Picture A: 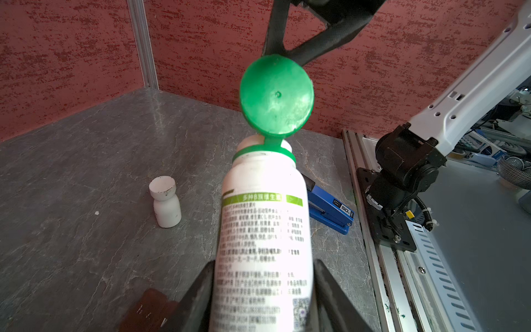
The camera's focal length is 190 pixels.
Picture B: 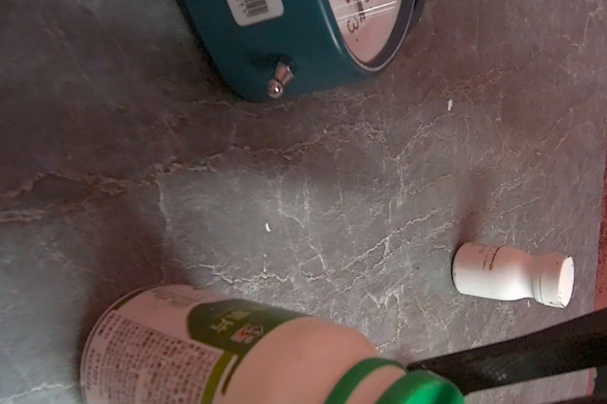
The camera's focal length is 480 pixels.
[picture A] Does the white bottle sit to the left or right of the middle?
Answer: left
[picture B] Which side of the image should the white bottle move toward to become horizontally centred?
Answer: left
